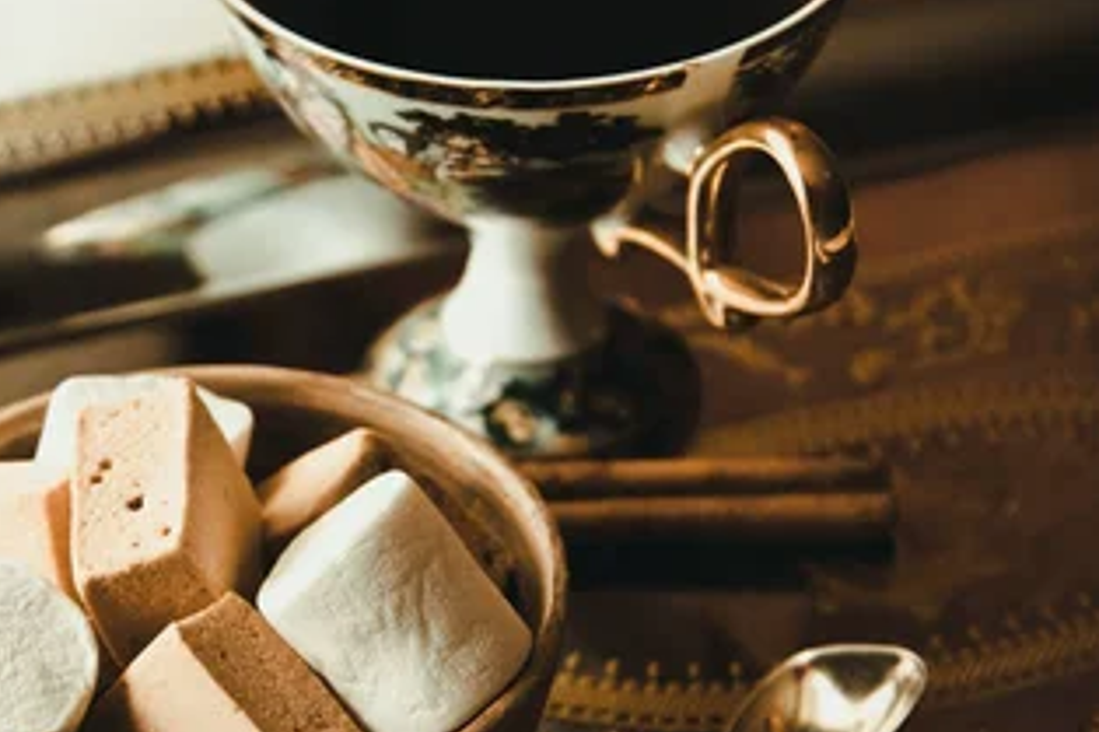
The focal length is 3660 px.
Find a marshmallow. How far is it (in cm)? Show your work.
Location: (218, 723)
Edges: (82, 730), (348, 719)
Apparent span = sqrt((348 - 82)^2 + (730 - 719)^2) = 266 px
Actual span: about 3.9 cm
Depth = focal length * actual span / apparent span = 3660 * 3.9 / 266 = 53.7 cm
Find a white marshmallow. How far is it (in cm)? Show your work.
Location: (397, 614)
Edges: (323, 516), (470, 716)
Apparent span = sqrt((470 - 323)^2 + (716 - 516)^2) = 248 px
Actual span: about 3.6 cm
Depth = focal length * actual span / apparent span = 3660 * 3.6 / 248 = 53.1 cm
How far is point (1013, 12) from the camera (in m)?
0.739
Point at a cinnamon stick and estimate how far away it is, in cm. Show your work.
Location: (705, 478)
Edges: (526, 478), (887, 474)
Apparent span = sqrt((887 - 526)^2 + (478 - 474)^2) = 361 px
Actual span: about 6.3 cm
Depth = focal length * actual span / apparent span = 3660 * 6.3 / 361 = 63.9 cm
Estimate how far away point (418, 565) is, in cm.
53.3
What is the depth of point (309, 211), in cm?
71.2
